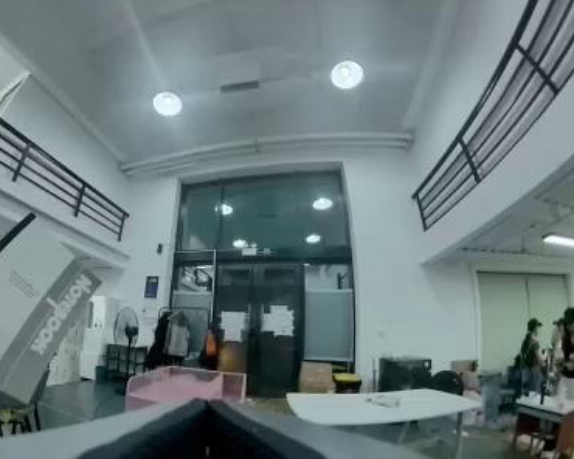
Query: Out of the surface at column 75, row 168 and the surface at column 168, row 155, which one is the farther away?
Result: surface at column 168, row 155
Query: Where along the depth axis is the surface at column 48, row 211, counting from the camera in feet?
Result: 7.4
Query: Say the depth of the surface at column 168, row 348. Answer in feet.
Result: 10.1
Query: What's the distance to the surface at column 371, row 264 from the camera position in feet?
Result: 13.4
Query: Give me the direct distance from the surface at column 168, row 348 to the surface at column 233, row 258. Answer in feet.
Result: 6.7
